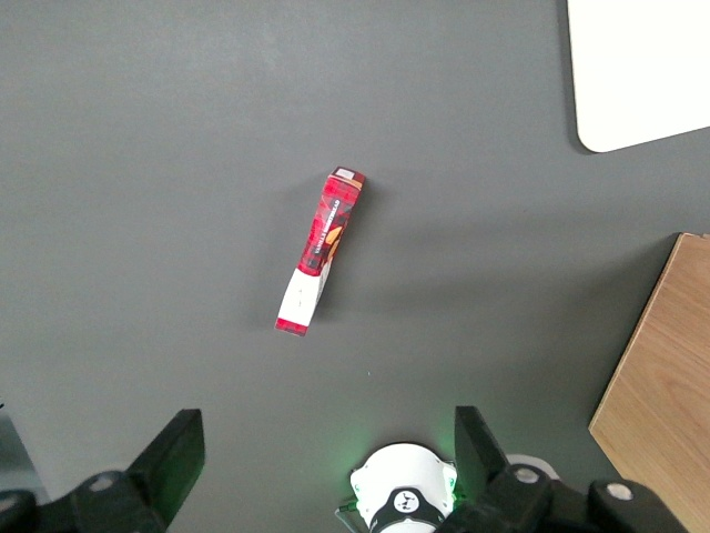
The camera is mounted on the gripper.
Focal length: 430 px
Which is further off, the spot at (639, 164) or the spot at (350, 436)?
spot at (350, 436)
Which is further off, the spot at (566, 410) or the spot at (50, 82)?
spot at (566, 410)
Which is further off, the spot at (369, 446) or the spot at (124, 37)?
spot at (369, 446)
How far does the camera sit from the red cookie box at pixel (321, 251)? Use inches. Leave out the unit.
21.3
Can you measure the spot at (42, 59) to the red cookie box at pixel (321, 251)? Use inches. Leave out the unit.
17.3
